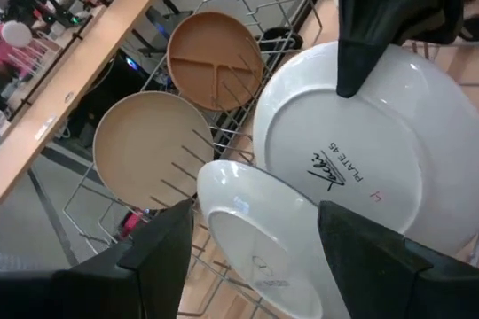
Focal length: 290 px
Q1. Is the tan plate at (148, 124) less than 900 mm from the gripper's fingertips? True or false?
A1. True.

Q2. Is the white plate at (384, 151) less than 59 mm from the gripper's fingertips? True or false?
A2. False.

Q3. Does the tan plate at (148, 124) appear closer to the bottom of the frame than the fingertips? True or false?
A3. False.

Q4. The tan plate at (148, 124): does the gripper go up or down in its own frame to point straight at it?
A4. Down.

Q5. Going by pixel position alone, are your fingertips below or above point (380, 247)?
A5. Above.

